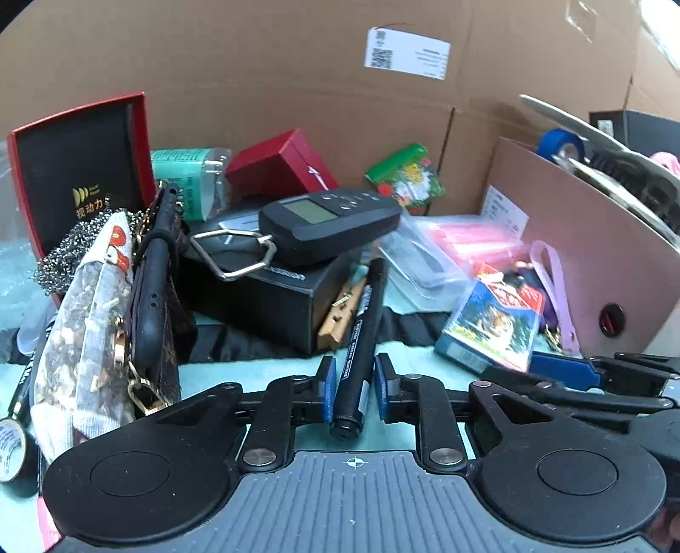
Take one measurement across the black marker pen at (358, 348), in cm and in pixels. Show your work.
Physical span ≈ 1.2 cm
Opposite edges: (349, 347), (374, 351)
Apparent span = √((374 - 349)² + (351 - 347)²) = 25 px
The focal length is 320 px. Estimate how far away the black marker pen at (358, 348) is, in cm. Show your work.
Depth = focal length · physical span / apparent span = 320 · 1.2 / 25 = 15.4 cm
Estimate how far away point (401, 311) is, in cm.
21.9
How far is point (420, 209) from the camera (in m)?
0.328
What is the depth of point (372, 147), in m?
0.284
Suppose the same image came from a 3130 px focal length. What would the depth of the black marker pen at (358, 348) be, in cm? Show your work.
Depth = focal length · physical span / apparent span = 3130 · 1.2 / 25 = 150.2 cm
